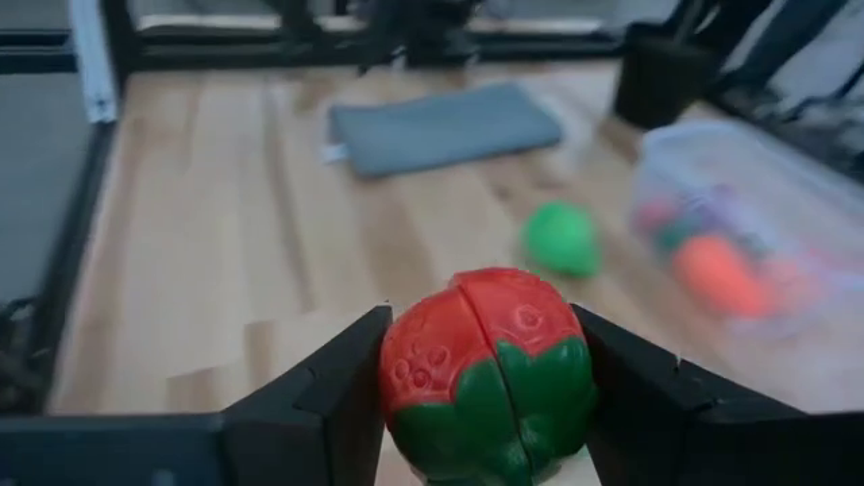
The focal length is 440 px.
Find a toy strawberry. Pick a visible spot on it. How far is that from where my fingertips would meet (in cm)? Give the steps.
Where the fingertips would meet: at (476, 320), depth: about 10.9 cm
Toy strawberry: at (489, 374), depth: about 7.3 cm
Ahead = object depth - fingertip depth = 7.3 - 10.9 = -3.6 cm
Right of the fingertips: about -0.1 cm
Down from the fingertips: about 0.3 cm
Straight-line distance = sqrt(ahead^2 + right^2 + down^2) = sqrt((-3.6)^2 + (-0.1)^2 + 0.3^2) = 3.6 cm
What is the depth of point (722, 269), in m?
0.320
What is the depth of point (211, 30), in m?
0.545
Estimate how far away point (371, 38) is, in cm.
57.6
